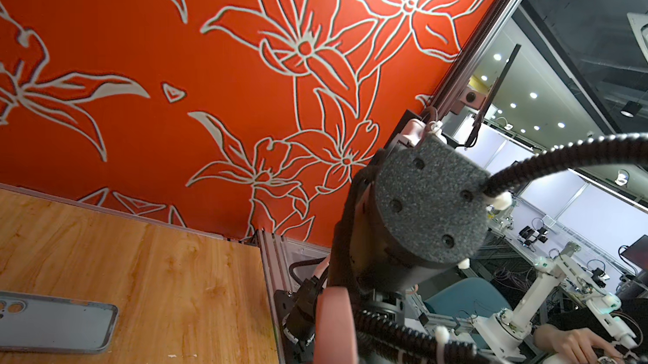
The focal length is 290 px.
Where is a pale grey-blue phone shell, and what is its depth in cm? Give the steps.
Pixel: (22, 322)
Edges: (34, 351), (37, 295)
Size in pixels = √((37 - 34)² + (351 - 295)²) = 56 px
True size ≈ 7.6 cm
Distance = focal length · true size / size in pixels = 290 · 7.6 / 56 = 39.4 cm
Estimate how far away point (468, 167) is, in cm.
15.0
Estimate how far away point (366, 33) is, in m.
0.644
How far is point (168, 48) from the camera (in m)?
0.552
